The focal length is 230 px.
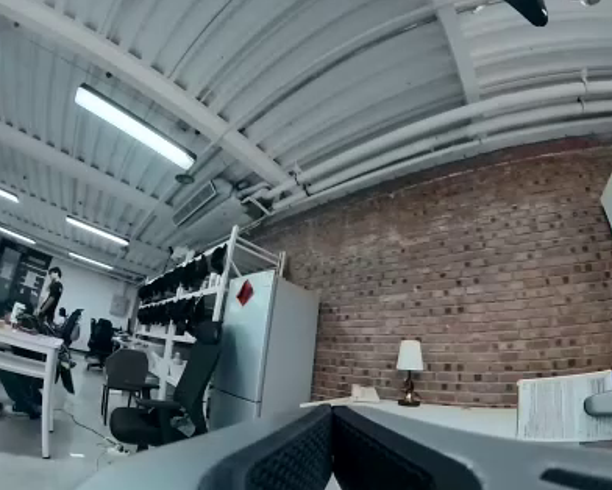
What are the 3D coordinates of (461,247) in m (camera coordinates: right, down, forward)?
(1.016, -0.017, 1.373)

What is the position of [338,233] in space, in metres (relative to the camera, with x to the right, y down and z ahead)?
(0.288, -0.110, 2.138)

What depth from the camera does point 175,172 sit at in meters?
2.740

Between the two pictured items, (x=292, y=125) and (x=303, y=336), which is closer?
(x=303, y=336)

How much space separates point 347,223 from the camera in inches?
83.19

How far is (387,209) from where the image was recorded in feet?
6.213

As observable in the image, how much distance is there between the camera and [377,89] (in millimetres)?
1694

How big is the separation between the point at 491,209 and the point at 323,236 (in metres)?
1.404

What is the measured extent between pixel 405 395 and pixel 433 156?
169.8 cm

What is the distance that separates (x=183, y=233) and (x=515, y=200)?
162.13 inches

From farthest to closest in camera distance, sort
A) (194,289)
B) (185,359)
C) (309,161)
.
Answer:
(309,161) → (194,289) → (185,359)

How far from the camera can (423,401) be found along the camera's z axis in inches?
42.51

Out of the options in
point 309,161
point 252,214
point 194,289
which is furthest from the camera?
point 252,214

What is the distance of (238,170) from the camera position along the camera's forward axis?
2.686 m

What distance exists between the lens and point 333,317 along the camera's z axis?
1.769 metres

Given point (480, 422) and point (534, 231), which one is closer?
point (480, 422)

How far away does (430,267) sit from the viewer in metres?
1.455

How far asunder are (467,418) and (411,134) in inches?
69.43

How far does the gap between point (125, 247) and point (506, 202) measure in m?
5.755

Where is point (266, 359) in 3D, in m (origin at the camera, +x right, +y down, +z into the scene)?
(-0.251, 0.682, 1.297)

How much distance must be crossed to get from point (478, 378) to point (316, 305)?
1.240 meters

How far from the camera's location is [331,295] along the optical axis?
1.871 m

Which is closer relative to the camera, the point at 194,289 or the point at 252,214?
the point at 194,289
